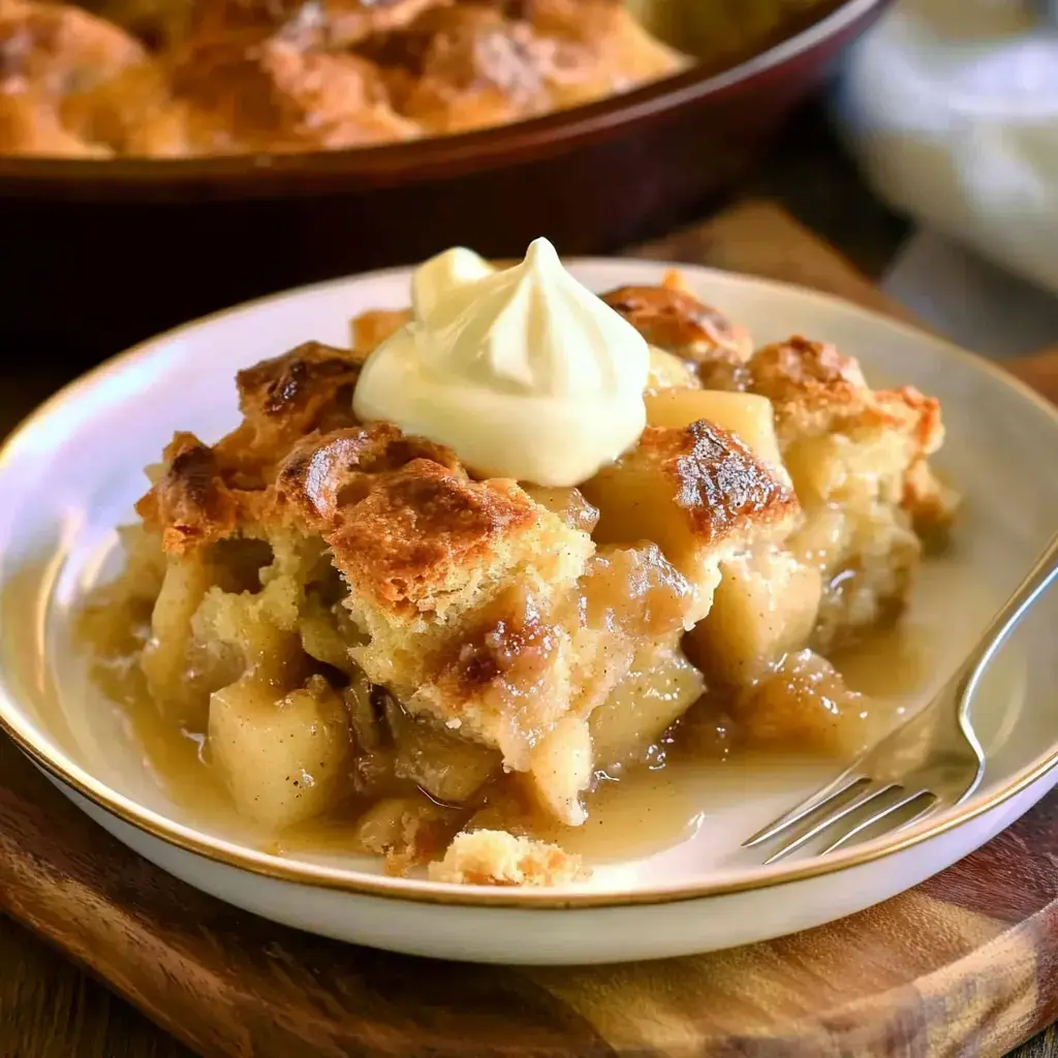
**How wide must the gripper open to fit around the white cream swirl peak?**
0.049 m

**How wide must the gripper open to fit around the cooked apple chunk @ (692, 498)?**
0.037 m

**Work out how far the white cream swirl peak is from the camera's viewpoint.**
0.367 m

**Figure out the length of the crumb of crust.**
0.026 m

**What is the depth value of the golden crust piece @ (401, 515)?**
0.355 m

